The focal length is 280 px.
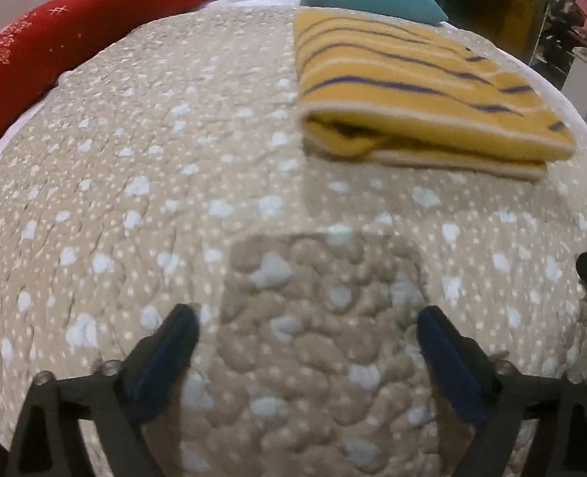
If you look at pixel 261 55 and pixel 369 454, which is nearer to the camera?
pixel 369 454

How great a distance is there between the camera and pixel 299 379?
9.9 centimetres

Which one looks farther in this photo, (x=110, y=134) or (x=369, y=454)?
(x=110, y=134)

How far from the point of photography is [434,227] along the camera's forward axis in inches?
5.37

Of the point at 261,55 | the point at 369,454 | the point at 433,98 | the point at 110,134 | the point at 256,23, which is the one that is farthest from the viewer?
the point at 256,23

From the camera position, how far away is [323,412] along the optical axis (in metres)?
0.092

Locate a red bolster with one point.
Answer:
(49, 52)

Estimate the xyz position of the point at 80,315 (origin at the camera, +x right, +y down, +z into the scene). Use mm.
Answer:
(-103, 38, 106)

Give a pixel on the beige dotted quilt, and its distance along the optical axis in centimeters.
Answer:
(150,195), 15.6 centimeters

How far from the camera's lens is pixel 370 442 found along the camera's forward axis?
85 millimetres

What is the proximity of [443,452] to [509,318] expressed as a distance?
0.242 ft

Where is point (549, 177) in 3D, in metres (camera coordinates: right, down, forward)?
(0.225, -0.051, 0.171)

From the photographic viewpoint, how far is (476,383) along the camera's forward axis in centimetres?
6.1

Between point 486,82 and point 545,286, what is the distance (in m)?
0.160

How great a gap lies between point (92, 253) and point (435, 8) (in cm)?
88.3

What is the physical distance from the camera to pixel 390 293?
0.119 m

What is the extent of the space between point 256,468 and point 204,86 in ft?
0.968

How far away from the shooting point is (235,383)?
9.8 cm

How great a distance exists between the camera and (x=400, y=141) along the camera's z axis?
15.5cm
